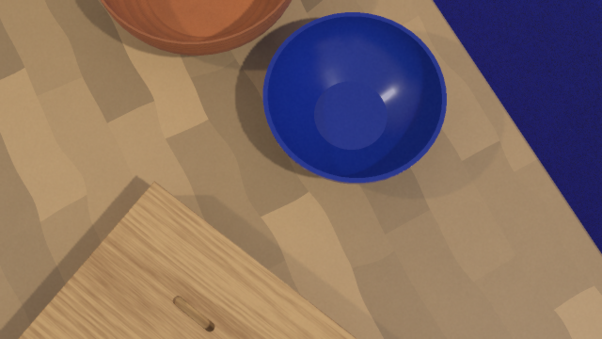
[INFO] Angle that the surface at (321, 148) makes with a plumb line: 56 degrees
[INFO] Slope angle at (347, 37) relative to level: 53 degrees
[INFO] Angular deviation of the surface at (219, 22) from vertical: 90 degrees
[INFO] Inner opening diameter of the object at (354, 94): 10.3 centimeters
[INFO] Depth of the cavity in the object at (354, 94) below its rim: 3.4 centimeters
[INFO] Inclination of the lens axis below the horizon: 73 degrees
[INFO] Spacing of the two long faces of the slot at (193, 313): 0.5 centimeters
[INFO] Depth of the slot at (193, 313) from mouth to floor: 0.7 centimeters
